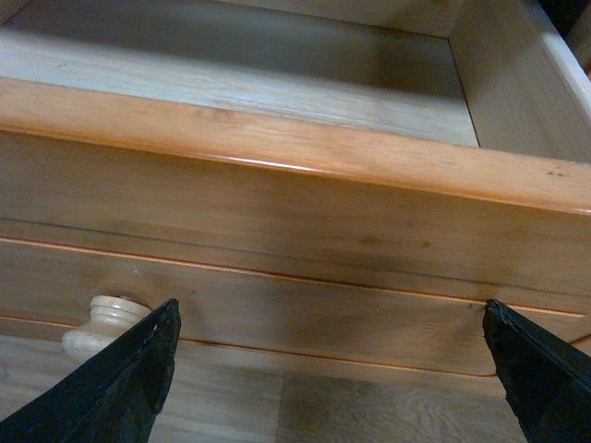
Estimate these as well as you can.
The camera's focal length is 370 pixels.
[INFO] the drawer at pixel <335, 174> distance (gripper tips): 1.8 inches
